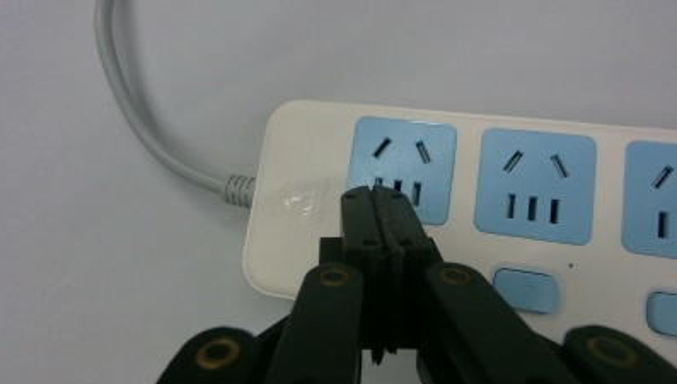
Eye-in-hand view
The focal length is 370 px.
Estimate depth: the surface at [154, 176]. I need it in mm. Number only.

176

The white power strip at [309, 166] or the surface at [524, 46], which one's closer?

white power strip at [309, 166]

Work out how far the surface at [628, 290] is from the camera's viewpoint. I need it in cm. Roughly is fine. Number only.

11

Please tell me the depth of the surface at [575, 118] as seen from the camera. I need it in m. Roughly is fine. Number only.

0.15

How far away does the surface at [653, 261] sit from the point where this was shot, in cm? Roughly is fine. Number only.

11

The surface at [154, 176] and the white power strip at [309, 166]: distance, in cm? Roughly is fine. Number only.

9

